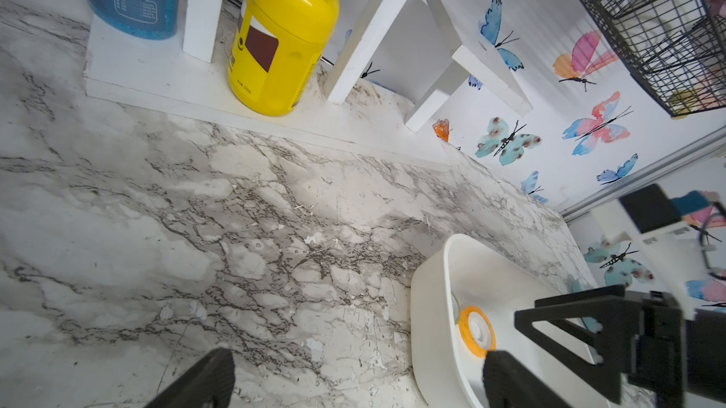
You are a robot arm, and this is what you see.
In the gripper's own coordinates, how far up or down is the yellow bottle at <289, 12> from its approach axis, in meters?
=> up: 0.122
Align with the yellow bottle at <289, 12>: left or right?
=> left
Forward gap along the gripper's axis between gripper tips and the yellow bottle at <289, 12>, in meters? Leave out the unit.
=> 0.180
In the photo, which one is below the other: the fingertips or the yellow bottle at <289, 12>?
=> the fingertips
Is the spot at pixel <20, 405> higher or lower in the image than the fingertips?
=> lower
